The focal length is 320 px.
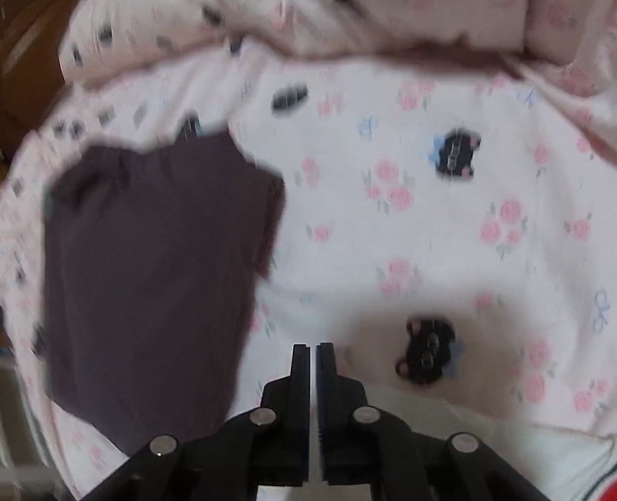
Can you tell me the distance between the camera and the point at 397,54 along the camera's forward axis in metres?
0.195

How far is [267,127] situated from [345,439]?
21.1 centimetres

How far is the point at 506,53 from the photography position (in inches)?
5.76

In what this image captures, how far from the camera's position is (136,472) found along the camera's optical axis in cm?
4.9

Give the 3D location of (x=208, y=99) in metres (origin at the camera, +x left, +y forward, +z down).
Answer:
(0.093, 0.264, -0.142)

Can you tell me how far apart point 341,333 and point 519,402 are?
3.65 inches

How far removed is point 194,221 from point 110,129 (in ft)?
1.070

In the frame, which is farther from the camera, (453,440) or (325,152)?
(325,152)

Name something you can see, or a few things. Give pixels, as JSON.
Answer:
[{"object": "wooden headboard", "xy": [7, 41]}]

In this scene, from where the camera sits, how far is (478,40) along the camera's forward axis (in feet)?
0.466

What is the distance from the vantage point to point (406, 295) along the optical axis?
0.480 ft

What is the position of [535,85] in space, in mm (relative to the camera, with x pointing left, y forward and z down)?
(-131, 132, -99)

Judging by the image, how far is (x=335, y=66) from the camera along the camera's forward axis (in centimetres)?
21.9

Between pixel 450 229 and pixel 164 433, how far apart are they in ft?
0.592

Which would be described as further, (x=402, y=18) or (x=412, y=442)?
(x=402, y=18)

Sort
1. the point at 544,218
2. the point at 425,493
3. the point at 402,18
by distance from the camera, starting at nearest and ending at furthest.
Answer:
the point at 425,493, the point at 544,218, the point at 402,18

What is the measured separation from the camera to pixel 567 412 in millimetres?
94

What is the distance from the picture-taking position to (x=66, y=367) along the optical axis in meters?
0.166
